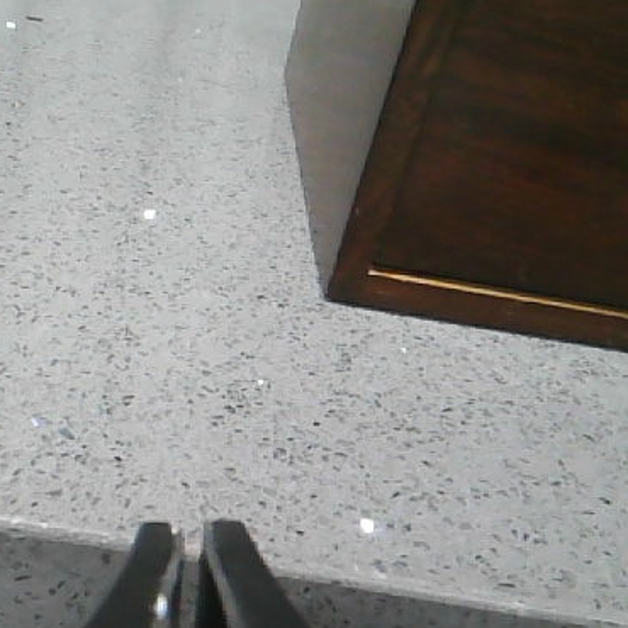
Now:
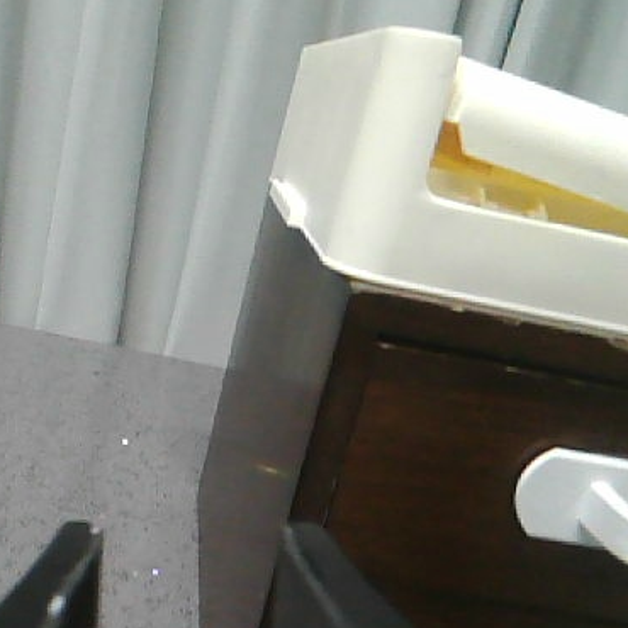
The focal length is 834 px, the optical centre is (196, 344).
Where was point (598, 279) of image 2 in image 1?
out of view
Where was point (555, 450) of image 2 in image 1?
out of view
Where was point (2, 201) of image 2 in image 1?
out of view
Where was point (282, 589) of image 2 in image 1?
on the gripper
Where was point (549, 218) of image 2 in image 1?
out of view
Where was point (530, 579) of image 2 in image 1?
out of view
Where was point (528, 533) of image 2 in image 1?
out of view
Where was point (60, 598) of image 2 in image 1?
on the gripper
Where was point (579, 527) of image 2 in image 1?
out of view
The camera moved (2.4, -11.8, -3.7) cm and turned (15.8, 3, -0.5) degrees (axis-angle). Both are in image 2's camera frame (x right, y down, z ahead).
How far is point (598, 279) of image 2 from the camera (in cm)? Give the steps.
Same point in image 1: out of view, so can't triangulate
Estimated depth: about 25.7 cm
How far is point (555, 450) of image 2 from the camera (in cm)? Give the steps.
Same point in image 1: out of view, so can't triangulate
Estimated depth: about 26.4 cm
